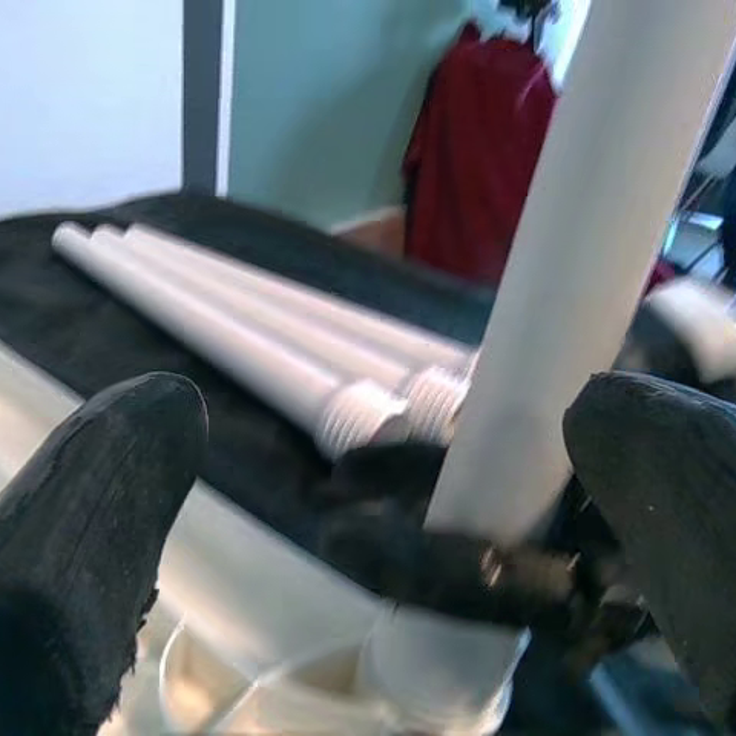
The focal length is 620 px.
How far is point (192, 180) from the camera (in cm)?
89.8
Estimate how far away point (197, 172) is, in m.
0.901
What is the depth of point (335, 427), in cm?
33.0
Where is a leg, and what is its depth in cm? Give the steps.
Position in the image: (591, 261)
Endpoints: (515, 236), (643, 283)
Apparent span = sqrt((643 - 515)**2 + (283 - 236)**2) = 136 px
Real span ~ 3.3 cm
Distance from the camera = focal length * real span / apparent span = 620 * 3.3 / 136 = 15.0 cm
